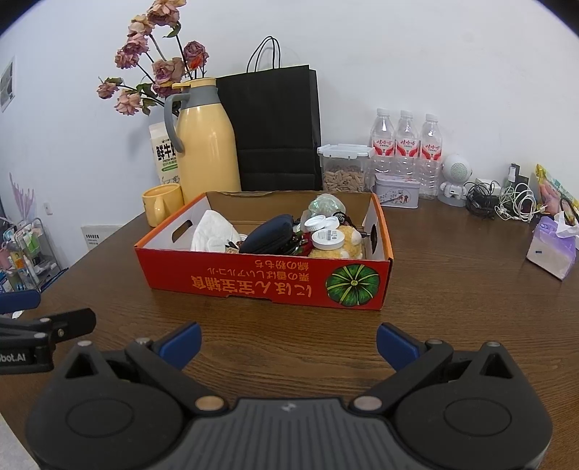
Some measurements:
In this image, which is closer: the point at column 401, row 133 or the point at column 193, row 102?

The point at column 193, row 102

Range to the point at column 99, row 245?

About 50.9 centimeters

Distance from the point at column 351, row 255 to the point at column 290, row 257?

About 9.5 centimeters

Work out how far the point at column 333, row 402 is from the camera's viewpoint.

About 5.6 centimeters

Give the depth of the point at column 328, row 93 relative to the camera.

About 59.3 centimeters

